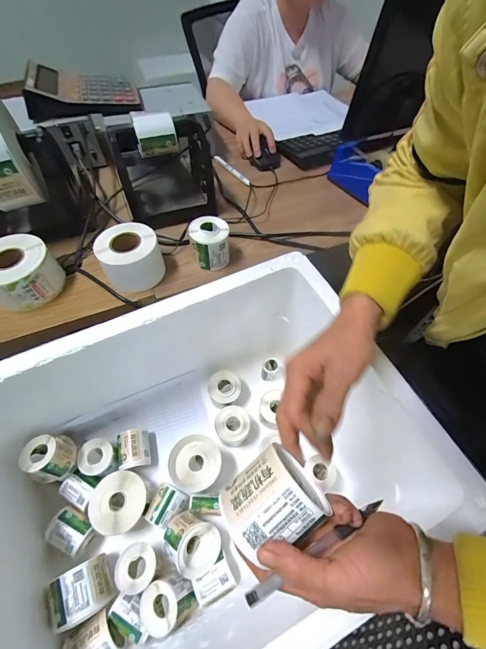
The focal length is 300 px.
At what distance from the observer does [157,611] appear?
0.425 m

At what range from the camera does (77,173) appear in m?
0.567

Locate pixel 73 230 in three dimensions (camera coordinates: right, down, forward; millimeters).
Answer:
(-286, -159, 507)

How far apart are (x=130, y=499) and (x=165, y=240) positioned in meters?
0.436

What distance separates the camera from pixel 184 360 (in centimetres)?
56.0

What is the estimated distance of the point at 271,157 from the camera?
2.048ft

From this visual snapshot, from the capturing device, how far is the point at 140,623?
1.397 ft

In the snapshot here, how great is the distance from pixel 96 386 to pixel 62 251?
0.228 m

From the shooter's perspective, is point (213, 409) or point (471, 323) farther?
point (213, 409)

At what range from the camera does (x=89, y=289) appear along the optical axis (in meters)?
0.461

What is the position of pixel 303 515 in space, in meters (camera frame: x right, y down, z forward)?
(0.042, 0.130, 0.205)

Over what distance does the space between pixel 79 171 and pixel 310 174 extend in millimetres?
459

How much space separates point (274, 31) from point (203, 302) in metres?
0.733

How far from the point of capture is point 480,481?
316 millimetres

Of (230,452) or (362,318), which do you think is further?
(230,452)

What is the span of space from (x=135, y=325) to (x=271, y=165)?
17.75 inches

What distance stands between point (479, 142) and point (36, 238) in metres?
0.510

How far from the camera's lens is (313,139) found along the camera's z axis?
65.3 cm

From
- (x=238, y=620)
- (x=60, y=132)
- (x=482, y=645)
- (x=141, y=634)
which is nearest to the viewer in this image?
(x=482, y=645)

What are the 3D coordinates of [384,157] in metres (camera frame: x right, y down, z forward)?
(0.318, -0.374, 0.670)

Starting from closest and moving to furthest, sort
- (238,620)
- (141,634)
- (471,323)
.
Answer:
1. (471,323)
2. (238,620)
3. (141,634)

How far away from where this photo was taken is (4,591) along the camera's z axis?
421 mm

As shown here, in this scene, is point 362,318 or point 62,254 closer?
point 362,318
